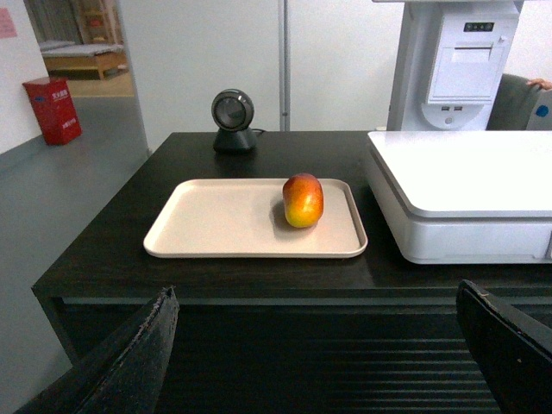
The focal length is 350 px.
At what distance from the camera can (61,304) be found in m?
0.427

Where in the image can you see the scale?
(466, 198)

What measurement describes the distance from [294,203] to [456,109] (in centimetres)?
39.8

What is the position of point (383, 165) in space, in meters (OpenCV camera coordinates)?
(0.143, -0.073, 0.507)

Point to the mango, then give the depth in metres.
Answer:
(303, 199), 0.488 metres

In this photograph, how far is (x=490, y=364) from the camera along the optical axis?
7.9cm

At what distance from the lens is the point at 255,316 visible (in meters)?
0.416

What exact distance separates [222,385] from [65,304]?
0.744 ft

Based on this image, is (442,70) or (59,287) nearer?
(59,287)

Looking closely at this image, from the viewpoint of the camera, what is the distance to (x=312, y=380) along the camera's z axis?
46.7 cm

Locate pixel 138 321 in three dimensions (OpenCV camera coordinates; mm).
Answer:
(-36, 26, 85)

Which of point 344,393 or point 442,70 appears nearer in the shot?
point 344,393

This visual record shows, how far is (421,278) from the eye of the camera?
0.413 metres

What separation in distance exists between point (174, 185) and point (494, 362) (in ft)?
2.050

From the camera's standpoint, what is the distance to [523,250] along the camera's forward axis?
1.309 feet

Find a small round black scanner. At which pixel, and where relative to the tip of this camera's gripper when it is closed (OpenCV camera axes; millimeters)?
(233, 121), offset (-121, -227, 652)

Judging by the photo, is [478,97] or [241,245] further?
[478,97]

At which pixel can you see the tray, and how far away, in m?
(216, 224), 0.521 m

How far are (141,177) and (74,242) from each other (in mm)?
220

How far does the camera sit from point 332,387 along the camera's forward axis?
1.555 feet

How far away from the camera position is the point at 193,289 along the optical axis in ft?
1.332
